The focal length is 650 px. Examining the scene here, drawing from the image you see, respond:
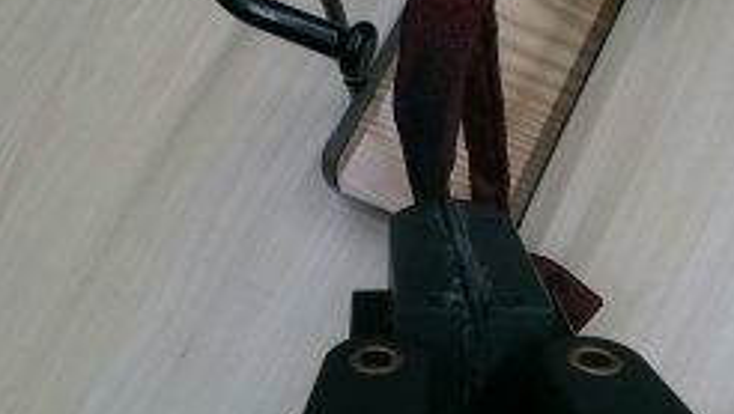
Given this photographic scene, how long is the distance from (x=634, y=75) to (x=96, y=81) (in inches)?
11.67

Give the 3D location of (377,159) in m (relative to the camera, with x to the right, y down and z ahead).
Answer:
(0.006, -0.024, 0.327)

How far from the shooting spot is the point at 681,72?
32.2cm

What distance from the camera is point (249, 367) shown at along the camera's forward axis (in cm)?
32.1

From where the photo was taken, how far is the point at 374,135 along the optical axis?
0.331 m

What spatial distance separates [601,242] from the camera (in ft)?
1.009

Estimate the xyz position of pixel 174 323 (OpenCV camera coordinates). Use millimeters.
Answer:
(-98, 60, 333)

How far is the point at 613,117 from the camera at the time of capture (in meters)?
0.322

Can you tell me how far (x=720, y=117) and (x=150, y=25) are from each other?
0.315 metres

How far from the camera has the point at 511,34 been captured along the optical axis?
333 millimetres

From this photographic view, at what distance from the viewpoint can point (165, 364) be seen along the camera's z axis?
32.8cm

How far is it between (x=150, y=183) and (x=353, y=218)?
4.53 inches

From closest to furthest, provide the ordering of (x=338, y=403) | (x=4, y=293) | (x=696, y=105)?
1. (x=338, y=403)
2. (x=696, y=105)
3. (x=4, y=293)

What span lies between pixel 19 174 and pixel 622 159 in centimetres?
32.7

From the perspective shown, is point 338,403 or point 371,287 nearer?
point 338,403

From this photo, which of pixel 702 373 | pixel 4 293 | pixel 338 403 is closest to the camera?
pixel 338 403

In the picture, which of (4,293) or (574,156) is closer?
(574,156)

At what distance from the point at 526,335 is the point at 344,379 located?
0.025m

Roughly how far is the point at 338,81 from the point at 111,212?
0.142 meters

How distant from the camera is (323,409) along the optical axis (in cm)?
6.5

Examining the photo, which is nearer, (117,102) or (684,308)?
(684,308)

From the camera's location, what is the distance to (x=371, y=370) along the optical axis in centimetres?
7.2

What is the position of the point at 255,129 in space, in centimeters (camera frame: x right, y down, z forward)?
(-6.0, -4.2, 35.4)
